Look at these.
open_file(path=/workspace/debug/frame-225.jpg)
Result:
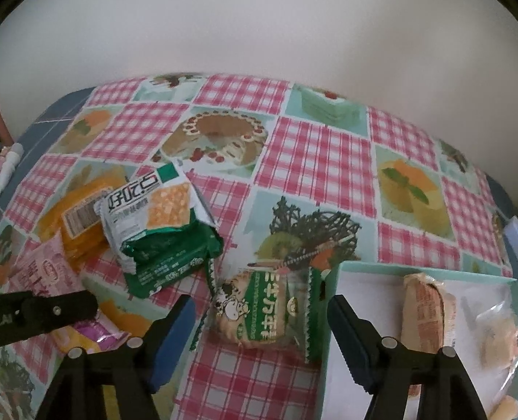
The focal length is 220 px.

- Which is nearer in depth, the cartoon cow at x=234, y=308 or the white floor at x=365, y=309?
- the cartoon cow
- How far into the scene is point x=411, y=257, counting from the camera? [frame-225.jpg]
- 17.3 centimetres
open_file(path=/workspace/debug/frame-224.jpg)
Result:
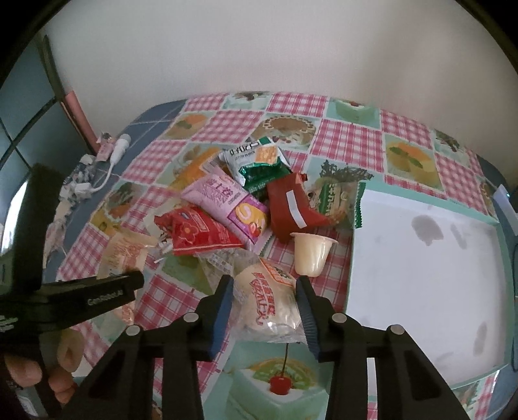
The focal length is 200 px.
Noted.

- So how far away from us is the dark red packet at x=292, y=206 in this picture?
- 19.4 centimetres
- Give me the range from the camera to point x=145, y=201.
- 29.2 centimetres
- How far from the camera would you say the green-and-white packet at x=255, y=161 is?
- 22.3 centimetres
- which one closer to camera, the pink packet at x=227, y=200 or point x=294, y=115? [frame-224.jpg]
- the pink packet at x=227, y=200
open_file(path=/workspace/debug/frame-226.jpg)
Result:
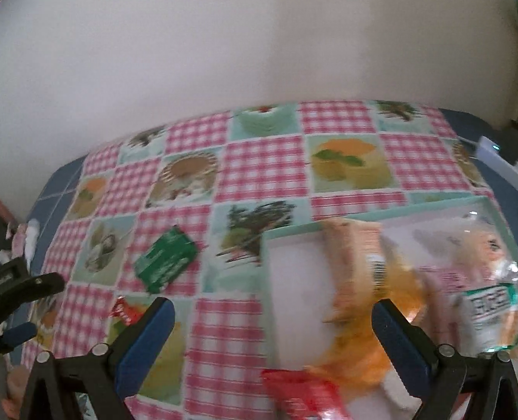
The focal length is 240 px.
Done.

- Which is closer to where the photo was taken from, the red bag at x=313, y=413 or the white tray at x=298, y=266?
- the red bag
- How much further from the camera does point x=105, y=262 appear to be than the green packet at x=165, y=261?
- 5.0 centimetres
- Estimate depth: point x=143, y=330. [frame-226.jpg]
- 7.4 centimetres
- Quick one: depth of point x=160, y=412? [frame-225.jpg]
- 9.1 centimetres
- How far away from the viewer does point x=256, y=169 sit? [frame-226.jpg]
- 33.3 centimetres
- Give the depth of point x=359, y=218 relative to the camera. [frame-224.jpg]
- 18.0 centimetres
